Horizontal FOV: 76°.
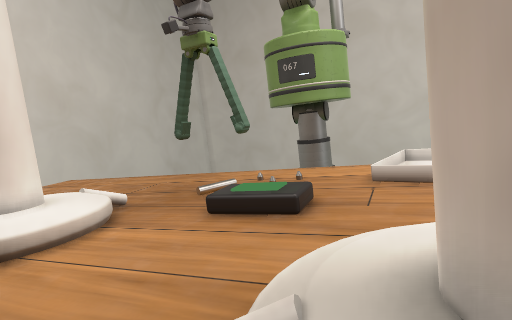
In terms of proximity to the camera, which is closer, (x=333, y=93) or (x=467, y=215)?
(x=467, y=215)

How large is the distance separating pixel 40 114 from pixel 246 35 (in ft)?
8.160

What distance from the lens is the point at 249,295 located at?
289mm

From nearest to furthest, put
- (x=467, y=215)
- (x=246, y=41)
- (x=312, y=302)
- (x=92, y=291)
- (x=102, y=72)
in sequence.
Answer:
(x=467, y=215) < (x=312, y=302) < (x=92, y=291) < (x=102, y=72) < (x=246, y=41)

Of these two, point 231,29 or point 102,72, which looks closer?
point 102,72

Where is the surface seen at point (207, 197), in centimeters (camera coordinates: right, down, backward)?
(-8.4, 6.5, -56.8)

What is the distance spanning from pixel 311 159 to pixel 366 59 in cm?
260.7

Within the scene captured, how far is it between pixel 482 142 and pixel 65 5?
10.829ft

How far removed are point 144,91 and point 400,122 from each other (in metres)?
2.735

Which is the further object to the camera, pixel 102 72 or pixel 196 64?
pixel 196 64

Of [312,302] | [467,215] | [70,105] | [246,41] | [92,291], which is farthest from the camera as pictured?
[246,41]

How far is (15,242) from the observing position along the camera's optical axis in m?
0.455

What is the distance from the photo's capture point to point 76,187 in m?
1.137

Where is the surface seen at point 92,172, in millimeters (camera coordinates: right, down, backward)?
(-1409, 108, -2829)

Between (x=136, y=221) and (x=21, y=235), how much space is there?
171mm

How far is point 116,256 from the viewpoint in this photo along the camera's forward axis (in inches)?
16.70

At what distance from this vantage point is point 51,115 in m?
2.529

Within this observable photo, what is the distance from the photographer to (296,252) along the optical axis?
14.54 inches

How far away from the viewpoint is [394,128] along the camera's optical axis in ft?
11.582

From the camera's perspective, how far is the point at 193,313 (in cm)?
27.1

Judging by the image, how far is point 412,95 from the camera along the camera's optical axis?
3.413 m

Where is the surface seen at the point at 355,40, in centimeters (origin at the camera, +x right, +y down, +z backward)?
(107.7, -129.4, -355.3)

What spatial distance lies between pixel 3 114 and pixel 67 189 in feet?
2.124
